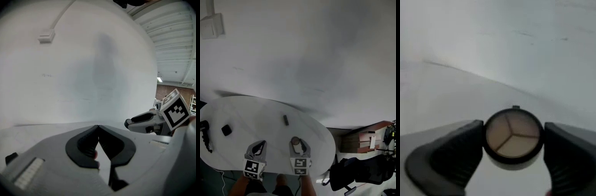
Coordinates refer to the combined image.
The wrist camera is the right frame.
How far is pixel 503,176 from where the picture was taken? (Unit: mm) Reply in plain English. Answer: Depth: 219 millimetres.
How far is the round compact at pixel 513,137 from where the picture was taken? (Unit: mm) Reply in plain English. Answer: Depth: 106 millimetres.
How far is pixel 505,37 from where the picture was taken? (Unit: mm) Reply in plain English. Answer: Depth: 362 millimetres.
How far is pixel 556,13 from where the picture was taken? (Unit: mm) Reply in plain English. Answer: Depth: 252 millimetres.
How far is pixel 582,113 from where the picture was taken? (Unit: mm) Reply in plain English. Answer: Depth: 344 millimetres.
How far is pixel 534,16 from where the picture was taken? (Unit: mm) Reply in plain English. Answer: Depth: 284 millimetres.
